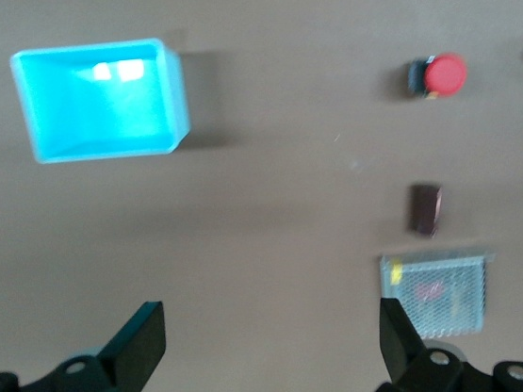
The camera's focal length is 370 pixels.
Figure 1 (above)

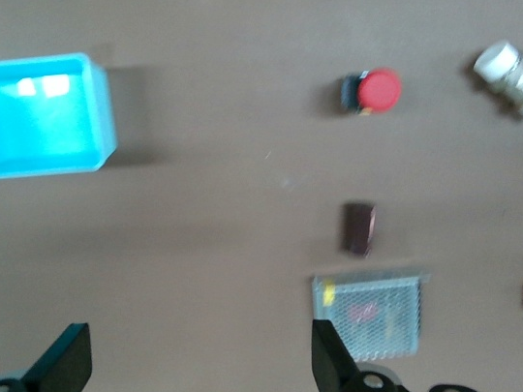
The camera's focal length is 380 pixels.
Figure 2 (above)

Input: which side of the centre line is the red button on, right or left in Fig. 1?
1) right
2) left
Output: 1)
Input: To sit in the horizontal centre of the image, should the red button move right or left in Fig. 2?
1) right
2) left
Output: 2)
